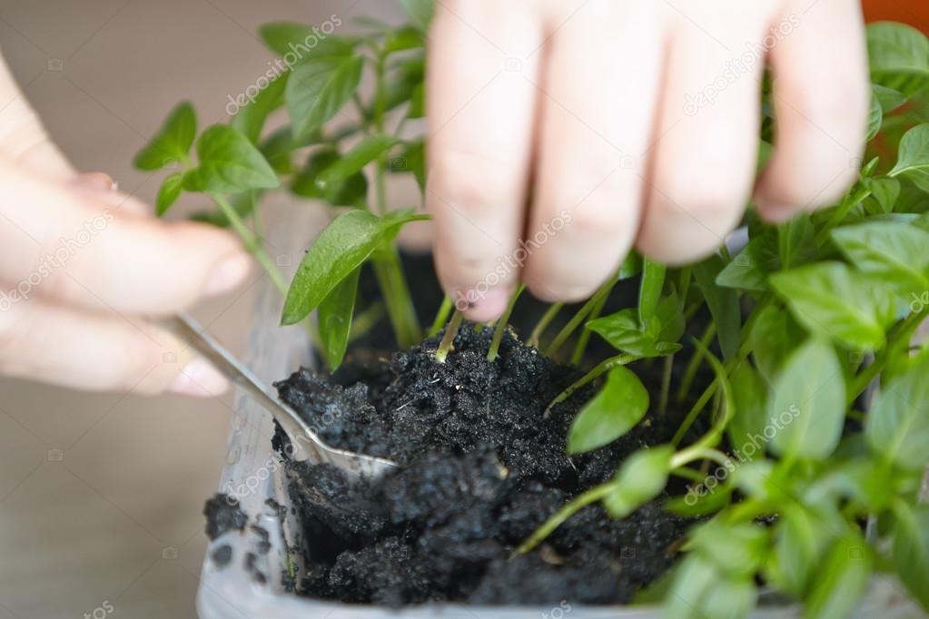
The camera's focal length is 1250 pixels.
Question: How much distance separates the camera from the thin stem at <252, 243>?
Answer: 28.8 centimetres

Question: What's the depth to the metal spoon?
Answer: 24.3 centimetres

